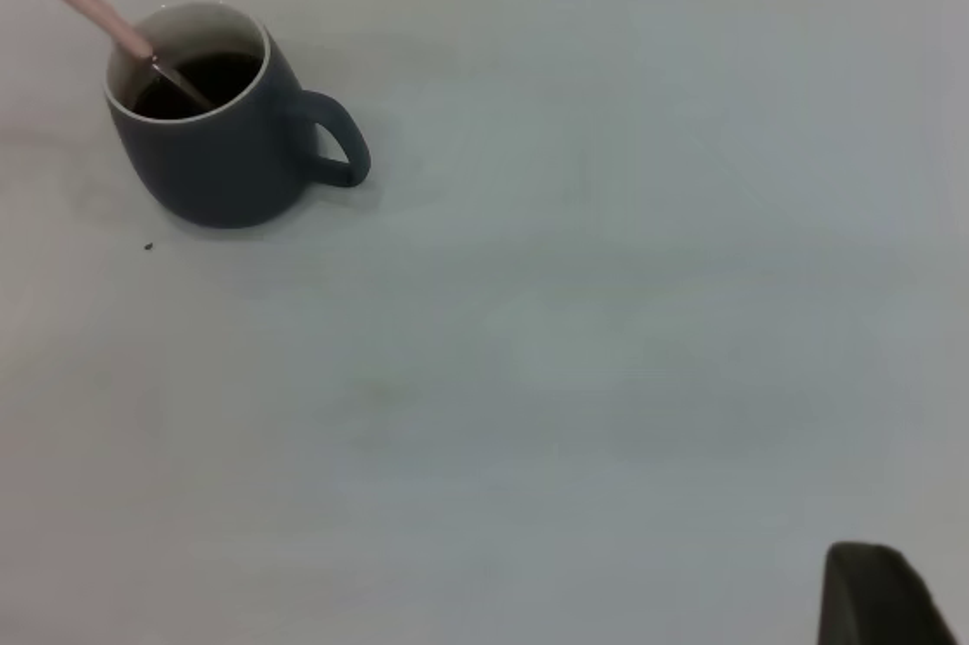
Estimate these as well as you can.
Give the pixel coordinates of the cup.
(217,137)
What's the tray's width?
I can't find the tray in this picture.
